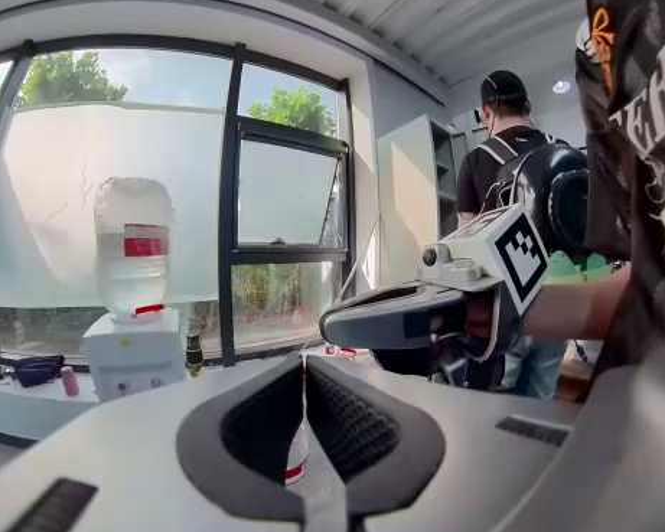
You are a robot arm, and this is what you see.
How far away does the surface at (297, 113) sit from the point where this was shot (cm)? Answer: 142.3
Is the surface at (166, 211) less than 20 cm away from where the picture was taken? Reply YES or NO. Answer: NO.
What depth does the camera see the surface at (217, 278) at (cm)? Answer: 118.7
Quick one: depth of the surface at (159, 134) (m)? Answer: 0.917
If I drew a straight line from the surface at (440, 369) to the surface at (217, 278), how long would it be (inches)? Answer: 50.0
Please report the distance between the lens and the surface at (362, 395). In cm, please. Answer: 7.6
